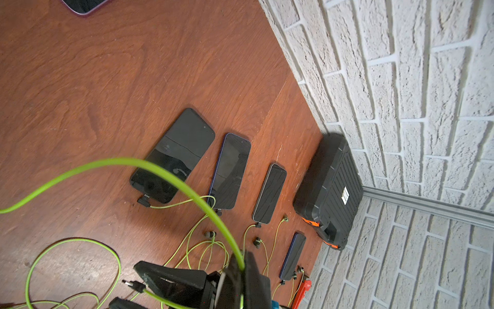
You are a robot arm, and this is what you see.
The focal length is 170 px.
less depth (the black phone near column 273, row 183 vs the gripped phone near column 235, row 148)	gripped phone
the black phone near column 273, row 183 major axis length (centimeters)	15.3
